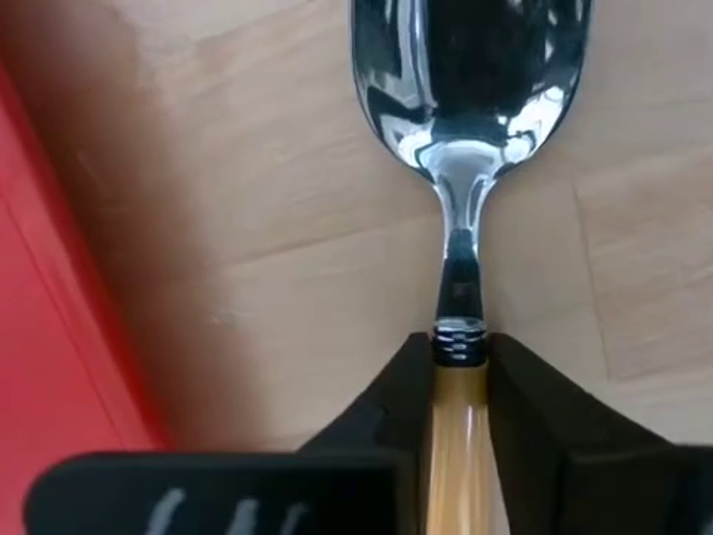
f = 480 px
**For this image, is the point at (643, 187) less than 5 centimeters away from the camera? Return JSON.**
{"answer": false}

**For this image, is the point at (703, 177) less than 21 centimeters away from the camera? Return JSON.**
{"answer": true}

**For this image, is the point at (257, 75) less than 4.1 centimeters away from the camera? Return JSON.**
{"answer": false}

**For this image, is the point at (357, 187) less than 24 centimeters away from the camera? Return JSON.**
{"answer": true}

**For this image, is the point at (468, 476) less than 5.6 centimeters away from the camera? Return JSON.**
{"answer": false}

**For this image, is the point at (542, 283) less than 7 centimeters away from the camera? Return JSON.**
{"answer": false}

